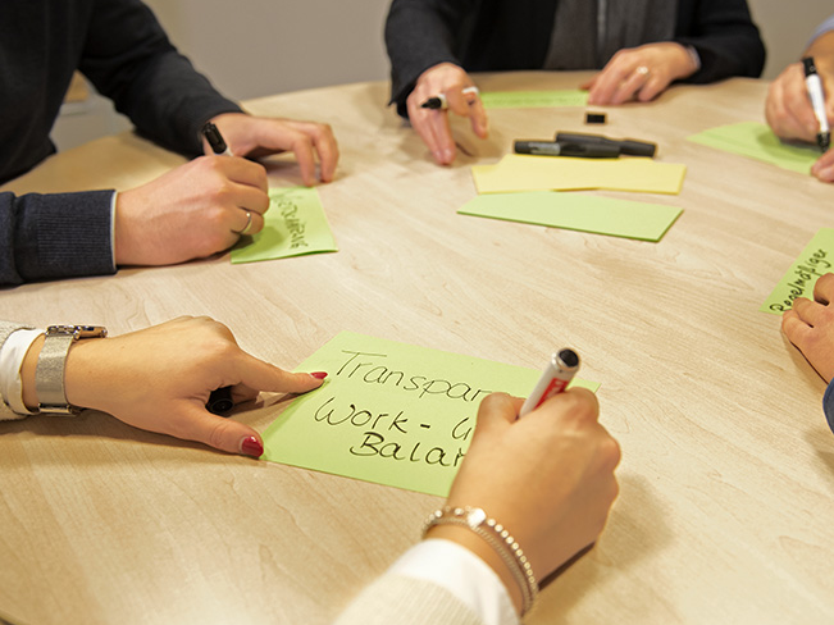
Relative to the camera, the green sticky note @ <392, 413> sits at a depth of 59.8 centimeters.
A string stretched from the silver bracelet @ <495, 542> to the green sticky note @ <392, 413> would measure 14.9 centimeters.
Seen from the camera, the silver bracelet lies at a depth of 47.6 centimeters.
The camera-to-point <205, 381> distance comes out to 58.3 centimeters.
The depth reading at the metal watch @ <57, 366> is 59.4 centimeters.
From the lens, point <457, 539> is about 47.5 centimeters away.
